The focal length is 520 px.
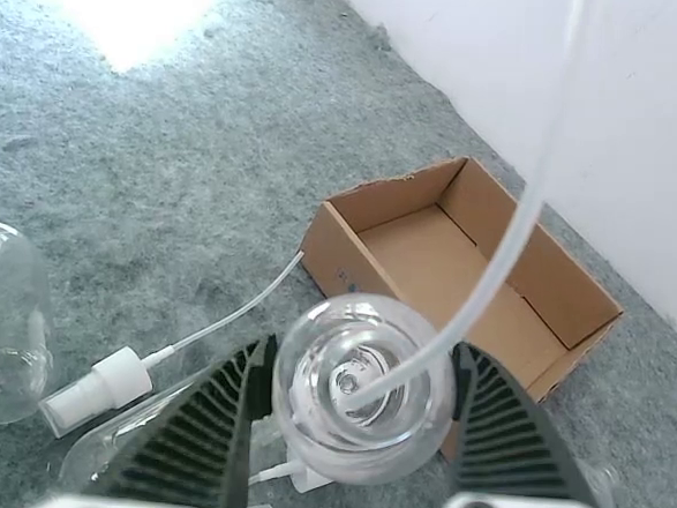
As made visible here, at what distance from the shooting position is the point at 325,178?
0.431m

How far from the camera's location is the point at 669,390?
1.429 ft

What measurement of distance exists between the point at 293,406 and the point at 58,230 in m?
0.252

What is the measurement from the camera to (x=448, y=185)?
0.441 meters

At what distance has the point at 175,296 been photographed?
31.5 cm

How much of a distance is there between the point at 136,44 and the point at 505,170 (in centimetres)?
37.6

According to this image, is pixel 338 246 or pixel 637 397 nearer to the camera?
pixel 338 246

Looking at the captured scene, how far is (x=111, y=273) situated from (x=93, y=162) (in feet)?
0.294

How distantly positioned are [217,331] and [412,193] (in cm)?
18.8

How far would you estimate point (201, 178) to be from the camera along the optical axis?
37.9 cm

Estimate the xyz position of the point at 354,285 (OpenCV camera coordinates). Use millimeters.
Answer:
(10, 19, 317)

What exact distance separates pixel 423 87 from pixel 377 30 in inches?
4.39

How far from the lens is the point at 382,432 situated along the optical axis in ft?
0.388

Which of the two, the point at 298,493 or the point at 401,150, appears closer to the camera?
the point at 298,493

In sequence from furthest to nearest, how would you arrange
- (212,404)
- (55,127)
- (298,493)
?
(55,127), (298,493), (212,404)

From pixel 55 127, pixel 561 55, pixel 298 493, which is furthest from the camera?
pixel 561 55

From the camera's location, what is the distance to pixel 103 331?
0.938 ft

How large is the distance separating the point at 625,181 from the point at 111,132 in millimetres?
445

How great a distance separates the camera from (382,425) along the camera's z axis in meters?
0.119

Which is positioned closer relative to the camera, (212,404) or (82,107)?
(212,404)

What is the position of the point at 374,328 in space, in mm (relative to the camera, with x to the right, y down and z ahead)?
(9, 18, 128)

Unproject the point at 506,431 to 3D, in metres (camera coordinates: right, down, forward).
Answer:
(0.031, 0.032, 0.095)

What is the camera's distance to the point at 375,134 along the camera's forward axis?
49.7 cm
